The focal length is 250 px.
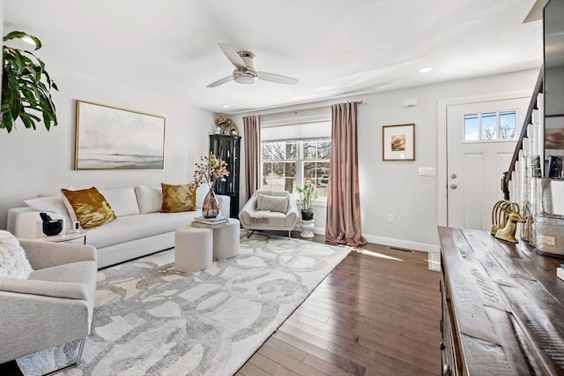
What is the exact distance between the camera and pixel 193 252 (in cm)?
278

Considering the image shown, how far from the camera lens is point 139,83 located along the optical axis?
369 centimetres

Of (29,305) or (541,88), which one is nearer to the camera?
(29,305)

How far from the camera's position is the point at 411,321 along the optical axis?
1922 mm

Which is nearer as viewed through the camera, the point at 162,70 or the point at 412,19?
the point at 412,19

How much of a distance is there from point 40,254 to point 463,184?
4.57 metres

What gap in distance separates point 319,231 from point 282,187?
3.82ft

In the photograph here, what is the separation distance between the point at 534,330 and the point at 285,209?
3845 mm

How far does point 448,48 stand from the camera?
257cm

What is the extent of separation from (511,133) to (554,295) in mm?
3322

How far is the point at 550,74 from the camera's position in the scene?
3.62 ft

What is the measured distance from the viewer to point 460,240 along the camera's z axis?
53.7 inches

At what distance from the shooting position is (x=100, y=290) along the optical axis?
7.61 feet

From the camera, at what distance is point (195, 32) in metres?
2.30

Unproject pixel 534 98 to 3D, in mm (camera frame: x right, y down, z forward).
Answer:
(1678, -594, 1653)

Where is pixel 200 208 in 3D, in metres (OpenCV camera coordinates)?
(-1.42, 0.36, 4.33)

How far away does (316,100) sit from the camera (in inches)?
173

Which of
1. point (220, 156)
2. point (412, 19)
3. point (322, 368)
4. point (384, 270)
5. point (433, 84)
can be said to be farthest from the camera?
point (220, 156)

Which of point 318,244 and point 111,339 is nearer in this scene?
point 111,339

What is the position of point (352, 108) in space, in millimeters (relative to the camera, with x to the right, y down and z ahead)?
(1148, -1307, 4078)

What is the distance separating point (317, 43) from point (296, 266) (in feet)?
8.03

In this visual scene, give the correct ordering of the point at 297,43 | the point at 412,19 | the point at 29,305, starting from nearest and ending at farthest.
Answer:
1. the point at 29,305
2. the point at 412,19
3. the point at 297,43

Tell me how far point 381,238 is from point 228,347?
3065 mm
